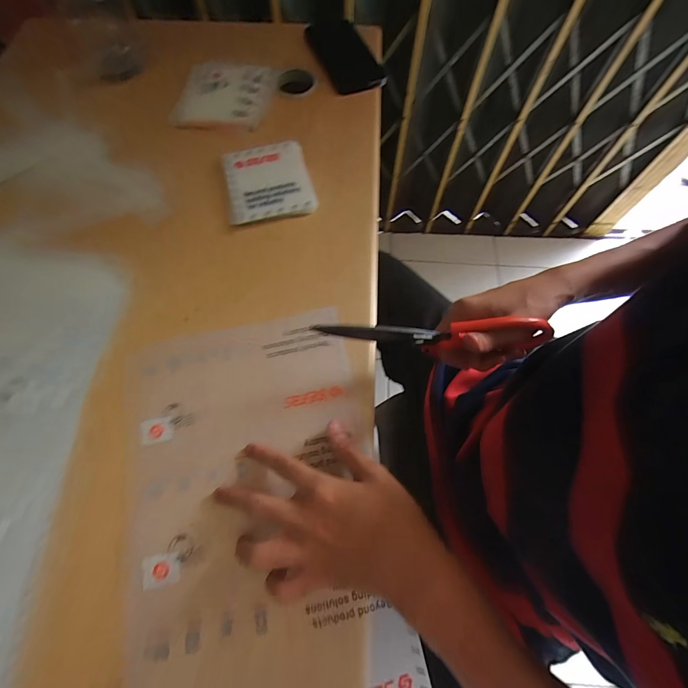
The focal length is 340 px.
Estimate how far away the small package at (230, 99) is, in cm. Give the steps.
Opposite edges: (181, 92), (273, 95)
True size: about 12.6 cm
Apparent size = sqrt((273 - 181)^2 + (95 - 92)^2) = 92 px
Depth = focal length * true size / apparent size = 340 * 12.6 / 92 = 46.6 cm
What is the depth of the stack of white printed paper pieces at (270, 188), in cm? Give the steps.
Opposite edges: (227, 190), (309, 176)
True size: about 10.0 cm
Apparent size = sqrt((309 - 227)^2 + (190 - 176)^2) = 83 px
Depth = focal length * true size / apparent size = 340 * 10.0 / 83 = 41.0 cm
